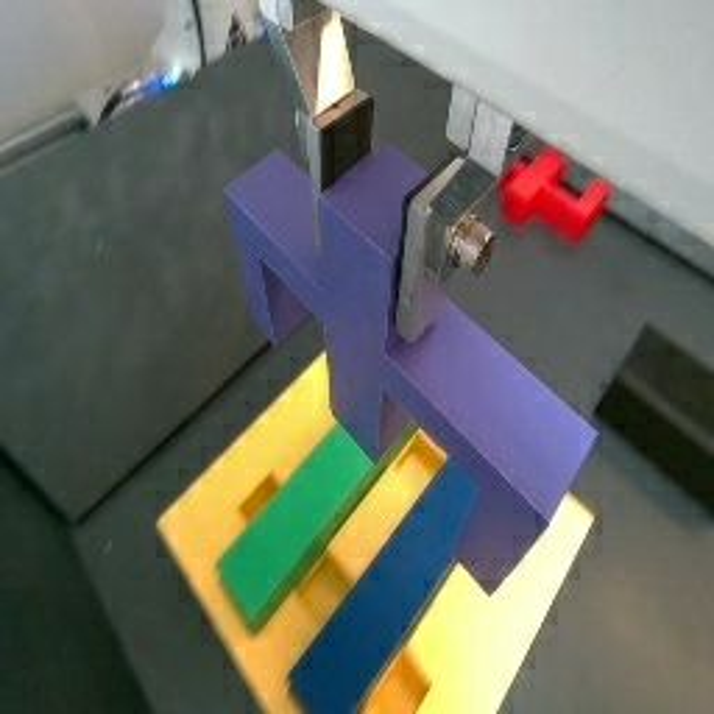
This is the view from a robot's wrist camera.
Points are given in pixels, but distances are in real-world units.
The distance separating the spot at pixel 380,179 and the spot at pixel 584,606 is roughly 33.2 cm.
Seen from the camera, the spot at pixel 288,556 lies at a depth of 28.3 cm.
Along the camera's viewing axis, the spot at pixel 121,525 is 37.6 cm out.
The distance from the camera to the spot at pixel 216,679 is 32.1 cm.
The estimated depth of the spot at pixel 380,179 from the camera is 13.9 cm.
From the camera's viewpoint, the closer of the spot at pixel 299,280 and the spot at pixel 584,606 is the spot at pixel 299,280.
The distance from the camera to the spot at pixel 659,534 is 37.3 cm.
